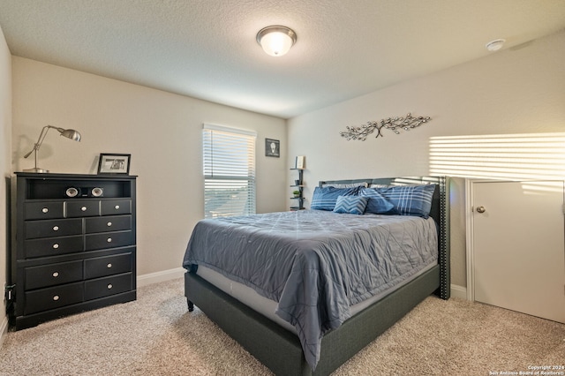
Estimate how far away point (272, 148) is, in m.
4.52
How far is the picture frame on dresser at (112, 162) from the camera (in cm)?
290.2
